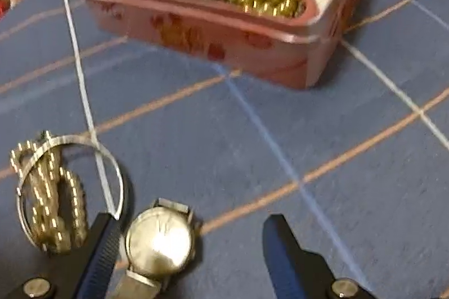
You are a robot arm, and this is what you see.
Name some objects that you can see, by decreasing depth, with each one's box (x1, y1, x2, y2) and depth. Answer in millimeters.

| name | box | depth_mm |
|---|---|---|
| silver bangle bracelet | [16, 135, 125, 249] | 203 |
| gold bead chain | [10, 132, 88, 253] | 155 |

